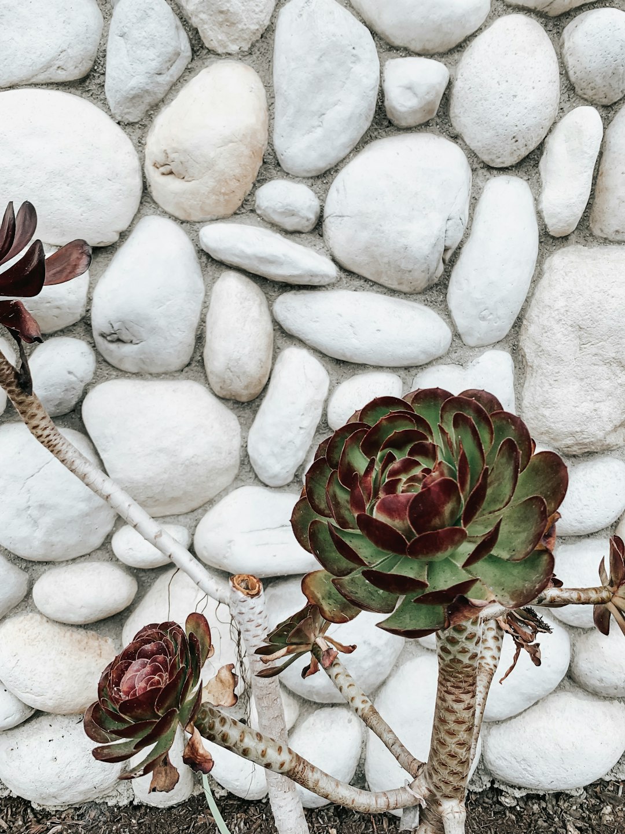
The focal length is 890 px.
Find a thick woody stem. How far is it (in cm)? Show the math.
Pixel: (295, 765)
Endpoints: (195, 720), (408, 807)
Apparent size = √((408 − 195)² + (807 − 720)²) = 230 px
Physical size ≈ 15.0 cm
Distance = focal length × physical size ÷ apparent size = 890 × 15.0 ÷ 230 = 58.0 cm
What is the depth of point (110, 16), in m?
0.869
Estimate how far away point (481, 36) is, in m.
0.868
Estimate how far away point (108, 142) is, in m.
0.872
